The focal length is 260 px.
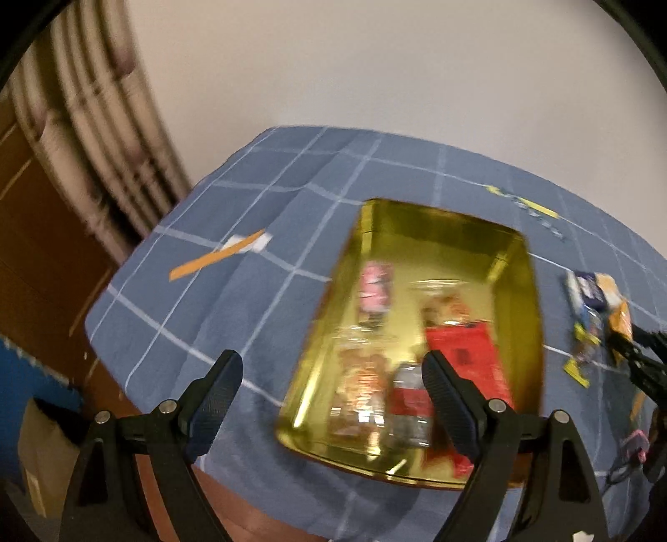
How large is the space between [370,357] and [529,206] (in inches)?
13.94

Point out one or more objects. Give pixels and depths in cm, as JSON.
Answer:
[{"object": "orange strip", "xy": [217, 259], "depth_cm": 28.8}, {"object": "red packet", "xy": [467, 359], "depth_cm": 15.9}]

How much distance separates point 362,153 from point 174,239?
1.100 feet

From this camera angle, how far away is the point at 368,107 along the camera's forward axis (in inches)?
16.61

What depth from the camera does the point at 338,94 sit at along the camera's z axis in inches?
16.51

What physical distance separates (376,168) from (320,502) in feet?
1.382

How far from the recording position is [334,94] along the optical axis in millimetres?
423

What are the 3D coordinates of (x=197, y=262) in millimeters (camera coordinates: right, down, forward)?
(-169, -26, 288)

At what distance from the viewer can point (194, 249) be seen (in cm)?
30.3

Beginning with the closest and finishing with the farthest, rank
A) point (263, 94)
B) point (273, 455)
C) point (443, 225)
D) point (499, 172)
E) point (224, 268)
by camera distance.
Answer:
1. point (273, 455)
2. point (443, 225)
3. point (224, 268)
4. point (499, 172)
5. point (263, 94)

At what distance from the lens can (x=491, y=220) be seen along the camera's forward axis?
0.949ft

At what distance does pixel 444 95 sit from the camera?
33.9 centimetres

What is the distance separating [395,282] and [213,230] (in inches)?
9.77

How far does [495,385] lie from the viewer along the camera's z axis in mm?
141

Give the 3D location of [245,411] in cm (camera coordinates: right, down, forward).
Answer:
(-7.0, 10.3, 18.0)

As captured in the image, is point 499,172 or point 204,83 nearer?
point 499,172

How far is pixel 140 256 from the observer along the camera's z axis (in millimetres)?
310

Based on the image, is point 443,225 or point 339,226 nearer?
point 443,225
